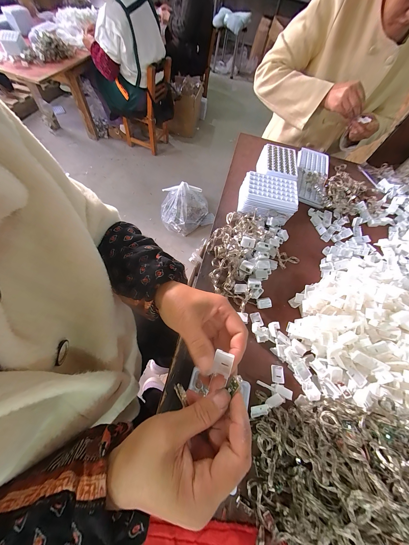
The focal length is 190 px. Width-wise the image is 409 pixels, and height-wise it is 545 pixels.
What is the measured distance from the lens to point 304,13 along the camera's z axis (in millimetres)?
562

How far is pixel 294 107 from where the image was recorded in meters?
0.642

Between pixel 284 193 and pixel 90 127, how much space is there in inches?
74.84

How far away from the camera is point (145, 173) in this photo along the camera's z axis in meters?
1.584

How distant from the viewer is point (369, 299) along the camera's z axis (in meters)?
0.352

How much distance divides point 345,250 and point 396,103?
740mm

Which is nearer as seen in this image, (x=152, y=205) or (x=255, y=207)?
(x=255, y=207)

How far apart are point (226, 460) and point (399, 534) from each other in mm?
230

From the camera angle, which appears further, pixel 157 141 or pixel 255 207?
pixel 157 141

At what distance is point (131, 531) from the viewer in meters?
0.159

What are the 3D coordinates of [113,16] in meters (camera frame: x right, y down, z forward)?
(-0.499, -1.402, 1.042)

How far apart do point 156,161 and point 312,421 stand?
1.892 m

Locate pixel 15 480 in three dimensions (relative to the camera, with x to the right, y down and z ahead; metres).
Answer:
(-0.173, 0.191, 0.175)

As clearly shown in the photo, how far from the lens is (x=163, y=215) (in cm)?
130.1

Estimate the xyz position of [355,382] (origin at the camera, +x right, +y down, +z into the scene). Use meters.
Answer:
(0.239, 0.174, 0.302)

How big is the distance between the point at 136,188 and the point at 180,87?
1.097 meters

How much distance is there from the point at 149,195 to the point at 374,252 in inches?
56.73

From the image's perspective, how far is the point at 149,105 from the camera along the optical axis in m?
1.341

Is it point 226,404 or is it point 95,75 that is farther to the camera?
point 95,75

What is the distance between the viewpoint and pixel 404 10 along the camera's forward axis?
18.25 inches

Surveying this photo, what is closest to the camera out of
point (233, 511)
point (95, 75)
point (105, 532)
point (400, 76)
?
point (105, 532)

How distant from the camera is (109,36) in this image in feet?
3.459

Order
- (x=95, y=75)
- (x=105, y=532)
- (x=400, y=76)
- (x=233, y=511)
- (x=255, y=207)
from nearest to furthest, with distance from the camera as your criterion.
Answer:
(x=105, y=532) < (x=233, y=511) < (x=255, y=207) < (x=400, y=76) < (x=95, y=75)
